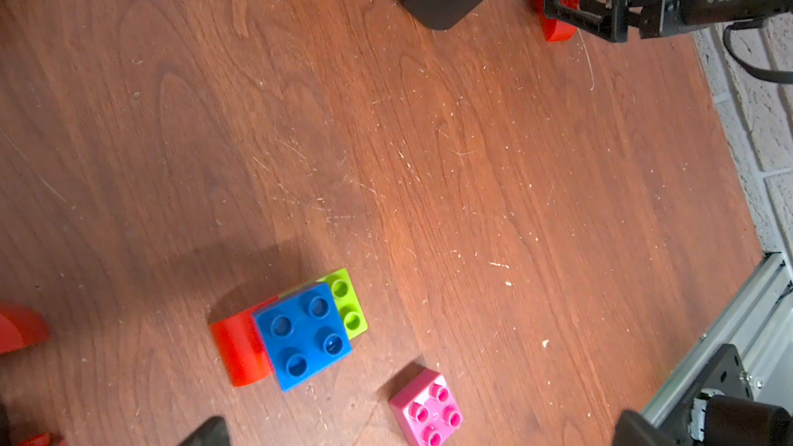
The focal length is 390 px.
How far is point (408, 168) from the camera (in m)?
0.268
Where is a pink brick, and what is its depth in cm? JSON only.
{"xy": [428, 412], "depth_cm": 22.4}
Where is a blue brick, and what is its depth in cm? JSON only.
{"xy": [303, 336], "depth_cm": 16.2}
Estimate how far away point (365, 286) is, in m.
0.240
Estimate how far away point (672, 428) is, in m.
0.358
